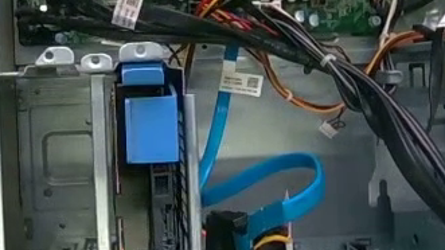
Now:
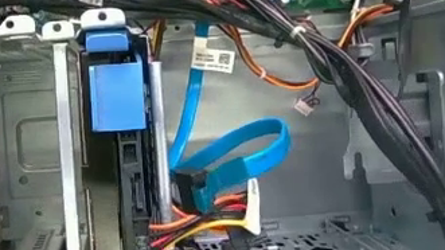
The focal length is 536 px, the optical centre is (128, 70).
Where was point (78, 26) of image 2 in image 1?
[116, 58]
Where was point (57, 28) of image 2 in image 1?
[95, 61]
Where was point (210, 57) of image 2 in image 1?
[238, 80]
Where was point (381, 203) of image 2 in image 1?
[403, 230]
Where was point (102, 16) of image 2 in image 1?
[140, 50]
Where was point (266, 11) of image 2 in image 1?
[297, 38]
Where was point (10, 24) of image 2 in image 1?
[49, 55]
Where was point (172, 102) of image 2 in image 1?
[200, 125]
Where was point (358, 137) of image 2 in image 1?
[383, 164]
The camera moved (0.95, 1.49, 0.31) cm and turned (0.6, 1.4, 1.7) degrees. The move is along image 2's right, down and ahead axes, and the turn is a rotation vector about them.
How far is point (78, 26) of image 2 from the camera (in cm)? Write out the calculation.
Match in image 1: (116, 58)
Lens distortion: small
Corrected for the turn = (116, 58) rotated by (-0.6, -1.4, -1.7) degrees = (103, 64)
Shift in y = 64 - 26 = 38 px
Pixels from centre = 64 - 70 = -6 px
Depth = (focal length · move down - pixels from centre · move ahead) / shift = (536 · 1.49 - (-6) · 0.31) / 38 = (798.64 - (-1.86)) / 38 = 800.5 / 38 = 21.1 cm
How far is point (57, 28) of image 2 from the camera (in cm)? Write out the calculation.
Match in image 1: (95, 61)
Lens distortion: small
Corrected for the turn = (95, 61) rotated by (-0.6, -1.4, -1.7) degrees = (82, 68)
Shift in y = 68 - 28 = 40 px
Pixels from centre = 68 - 70 = -2 px
Depth = (focal length · move down - pixels from centre · move ahead) / shift = (536 · 1.49 - (-2) · 0.31) / 40 = (798.64 - (-0.62)) / 40 = 799.26 / 40 = 20.0 cm
